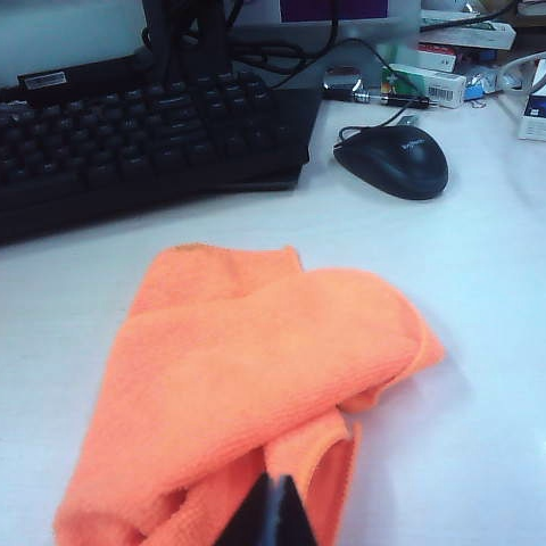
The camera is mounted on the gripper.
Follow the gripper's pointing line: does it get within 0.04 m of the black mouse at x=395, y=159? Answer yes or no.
no
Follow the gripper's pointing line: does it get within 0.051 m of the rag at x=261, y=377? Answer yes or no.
no
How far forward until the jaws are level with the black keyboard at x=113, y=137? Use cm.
33.9 cm
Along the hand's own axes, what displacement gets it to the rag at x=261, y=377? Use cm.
left by 2.0 cm, down by 6.9 cm, forward by 11.0 cm
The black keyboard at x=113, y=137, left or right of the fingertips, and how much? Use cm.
left by 16.0 cm
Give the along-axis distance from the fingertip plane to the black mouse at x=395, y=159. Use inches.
12.7 in
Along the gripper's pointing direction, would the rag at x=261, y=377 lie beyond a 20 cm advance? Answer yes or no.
no
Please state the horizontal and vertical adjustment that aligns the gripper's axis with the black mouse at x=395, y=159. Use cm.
right by 5.9 cm, down by 3.5 cm
